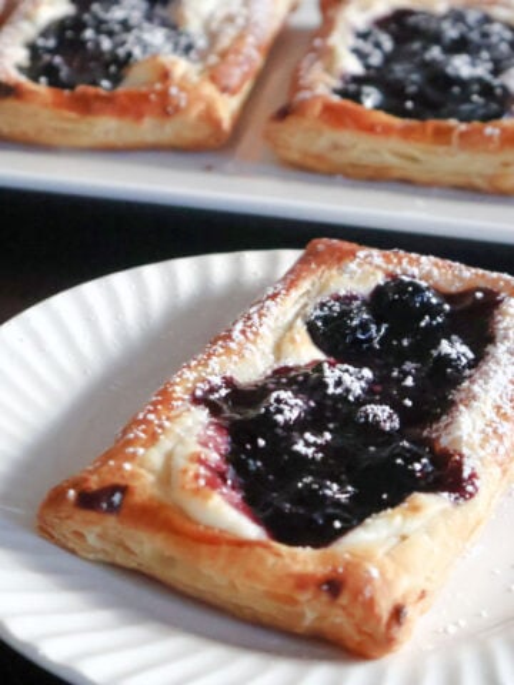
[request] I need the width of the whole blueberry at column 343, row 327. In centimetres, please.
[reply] 1.3 centimetres
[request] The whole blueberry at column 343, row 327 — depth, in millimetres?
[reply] 329 millimetres
